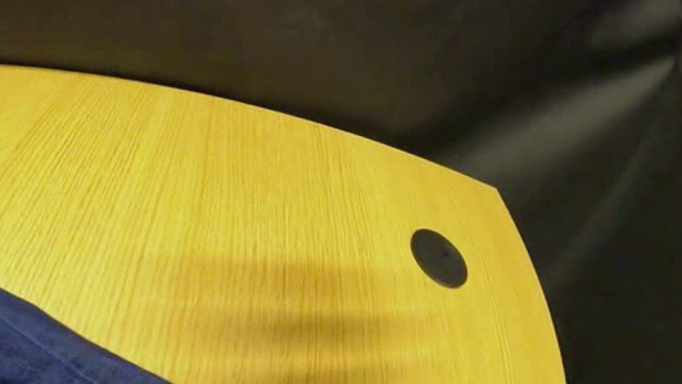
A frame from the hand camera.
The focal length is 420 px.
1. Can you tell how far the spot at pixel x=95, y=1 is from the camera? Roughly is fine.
27 cm
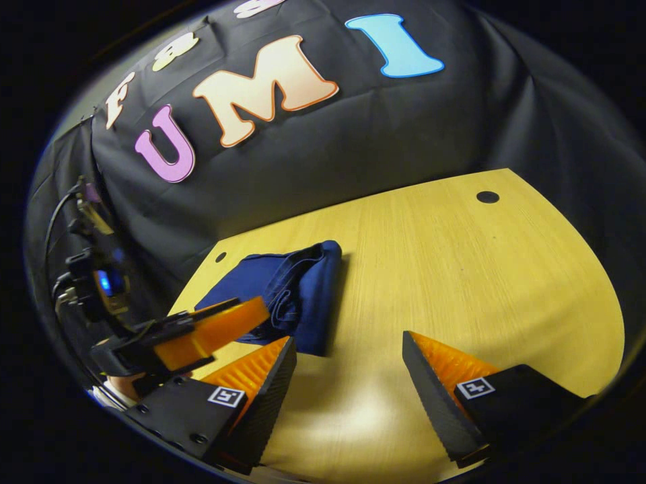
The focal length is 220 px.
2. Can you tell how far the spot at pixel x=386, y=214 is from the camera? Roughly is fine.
51 cm
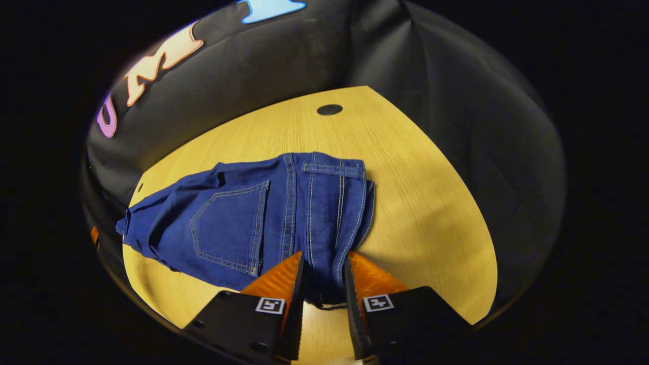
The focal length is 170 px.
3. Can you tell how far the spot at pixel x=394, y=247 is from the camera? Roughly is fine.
15 cm
